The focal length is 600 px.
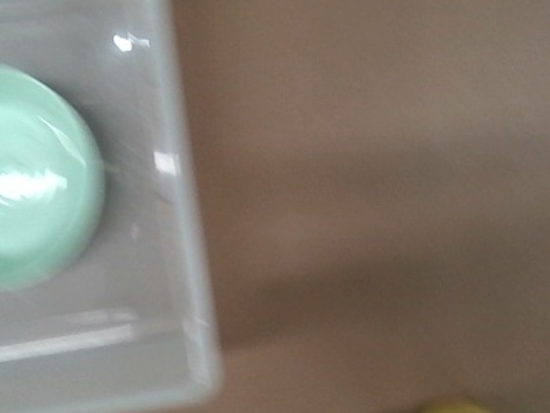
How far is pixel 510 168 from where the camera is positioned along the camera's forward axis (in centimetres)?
40.1

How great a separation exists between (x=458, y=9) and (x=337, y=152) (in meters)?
0.120

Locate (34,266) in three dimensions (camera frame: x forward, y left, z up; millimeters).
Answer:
(355, 147, -37)

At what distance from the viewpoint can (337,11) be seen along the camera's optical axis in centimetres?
38.1

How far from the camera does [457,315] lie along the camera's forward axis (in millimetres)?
399

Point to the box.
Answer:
[186,269]

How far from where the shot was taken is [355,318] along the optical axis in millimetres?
389

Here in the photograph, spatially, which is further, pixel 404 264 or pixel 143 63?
pixel 404 264

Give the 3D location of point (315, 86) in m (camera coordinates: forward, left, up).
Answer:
(0.380, -0.025, 0.075)

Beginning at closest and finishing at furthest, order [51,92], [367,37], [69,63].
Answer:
[51,92] → [69,63] → [367,37]

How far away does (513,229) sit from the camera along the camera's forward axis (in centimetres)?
40.2

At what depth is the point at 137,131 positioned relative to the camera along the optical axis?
36.6 centimetres

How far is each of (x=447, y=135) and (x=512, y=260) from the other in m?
0.094

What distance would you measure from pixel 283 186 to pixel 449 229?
114 millimetres

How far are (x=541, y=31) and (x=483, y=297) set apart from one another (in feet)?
0.581

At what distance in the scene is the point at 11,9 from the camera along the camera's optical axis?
353 millimetres

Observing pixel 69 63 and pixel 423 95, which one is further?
pixel 423 95

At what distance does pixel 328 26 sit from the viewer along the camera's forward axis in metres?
0.380
